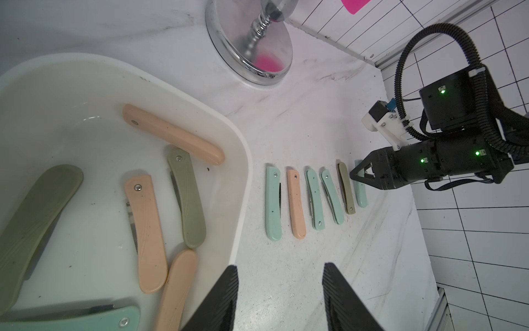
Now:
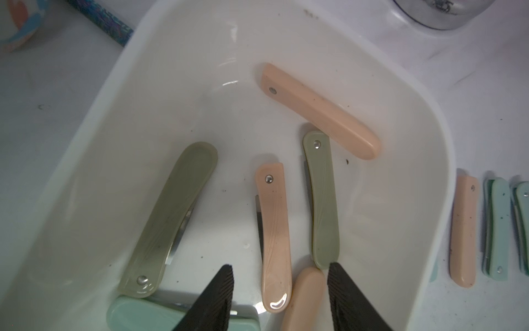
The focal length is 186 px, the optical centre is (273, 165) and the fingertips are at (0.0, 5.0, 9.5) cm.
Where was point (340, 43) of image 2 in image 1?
[168, 95]
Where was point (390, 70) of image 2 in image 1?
[203, 110]
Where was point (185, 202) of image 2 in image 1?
[45, 217]
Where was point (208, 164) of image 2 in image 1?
[72, 182]
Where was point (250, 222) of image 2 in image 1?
[124, 225]
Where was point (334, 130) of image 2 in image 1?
[188, 148]
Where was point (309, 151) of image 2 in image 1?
[173, 163]
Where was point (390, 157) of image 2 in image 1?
[229, 161]
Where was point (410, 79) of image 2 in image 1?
[217, 115]
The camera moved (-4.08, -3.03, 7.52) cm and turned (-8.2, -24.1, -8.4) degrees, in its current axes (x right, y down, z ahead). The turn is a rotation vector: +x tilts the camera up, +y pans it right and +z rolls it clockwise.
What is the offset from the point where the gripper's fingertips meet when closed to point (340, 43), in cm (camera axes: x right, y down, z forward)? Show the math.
Same point in image 1: (168, 95)
Lens distortion: small
With the camera's turn undone = (168, 95) rotated by (8.2, 24.1, 8.4) degrees = (264, 65)
Disparity in x = 264 − 340 = -76 px
Pixels from centre = 264 − 273 = -9 px
Depth = (focal length × move right − pixels from centre × move ahead) / disparity = (186 × (-4.08) − (-9) × 7.52) / (-76) = (-758.88 − (-67.68)) / (-76) = -691.2 / (-76) = 9.1 cm
Right of the camera ≈ 3.3 cm
Down from the camera ≈ -5.6 cm
From the fingertips = (right, down, depth) − fingertips = (3.3, -5.6, 9.1) − (0.0, 5.0, 9.5) = (3.3, -10.6, -0.4) cm
Is that point where the fingertips would close? no
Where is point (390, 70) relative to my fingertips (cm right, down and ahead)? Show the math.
Same point in image 1: (203, 110)
Lens distortion: small
With the camera's turn undone = (203, 110) rotated by (8.2, 24.1, 8.4) degrees = (293, 79)
Disparity in x = 293 − 390 = -97 px
Pixels from centre = 293 − 273 = 20 px
Depth = (focal length × move right − pixels from centre × move ahead) / disparity = (186 × (-4.08) − 20 × 7.52) / (-97) = (-758.88 − 150.4) / (-97) = -909.28 / (-97) = 9.4 cm
Right of the camera ≈ 5.9 cm
Down from the camera ≈ -4.5 cm
From the fingertips = (right, down, depth) − fingertips = (5.9, -4.5, 9.4) − (0.0, 5.0, 9.5) = (5.9, -9.5, -0.1) cm
Is that point where the fingertips would close? no
